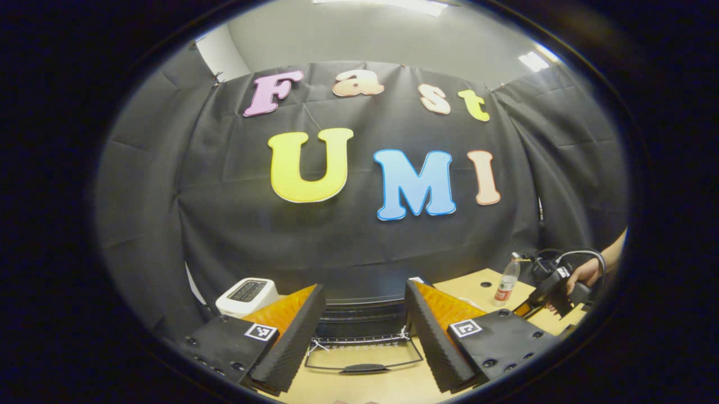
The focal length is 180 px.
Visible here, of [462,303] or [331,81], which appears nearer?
[462,303]

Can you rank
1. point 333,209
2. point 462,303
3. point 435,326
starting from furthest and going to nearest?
point 333,209 > point 462,303 > point 435,326

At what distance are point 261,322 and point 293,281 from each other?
2.176ft

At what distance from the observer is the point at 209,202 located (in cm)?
57.2

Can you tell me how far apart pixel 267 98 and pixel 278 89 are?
0.078m

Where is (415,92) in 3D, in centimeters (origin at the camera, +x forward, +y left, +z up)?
(68.7, -27.6, 63.4)

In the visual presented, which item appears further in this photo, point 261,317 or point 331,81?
point 331,81

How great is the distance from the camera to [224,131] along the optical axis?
596 mm

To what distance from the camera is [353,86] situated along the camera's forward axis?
2.221 feet

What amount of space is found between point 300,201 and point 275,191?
107mm

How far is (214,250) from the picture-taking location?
58.1 cm

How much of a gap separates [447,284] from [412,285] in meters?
0.725

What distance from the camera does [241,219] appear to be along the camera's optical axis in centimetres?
59.7

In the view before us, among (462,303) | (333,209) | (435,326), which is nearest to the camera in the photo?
(435,326)

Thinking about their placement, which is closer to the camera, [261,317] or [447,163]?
[261,317]

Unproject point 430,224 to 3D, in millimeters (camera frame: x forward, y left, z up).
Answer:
(691, -288, -86)

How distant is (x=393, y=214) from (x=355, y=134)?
38.7 centimetres

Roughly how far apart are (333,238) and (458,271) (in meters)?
0.623

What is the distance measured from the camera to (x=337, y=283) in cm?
51.7

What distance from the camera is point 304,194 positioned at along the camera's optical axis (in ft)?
2.067

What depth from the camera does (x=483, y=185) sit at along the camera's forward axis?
713 millimetres

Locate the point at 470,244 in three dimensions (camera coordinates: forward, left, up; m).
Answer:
(0.720, -0.524, -0.209)

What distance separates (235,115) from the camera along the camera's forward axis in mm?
605
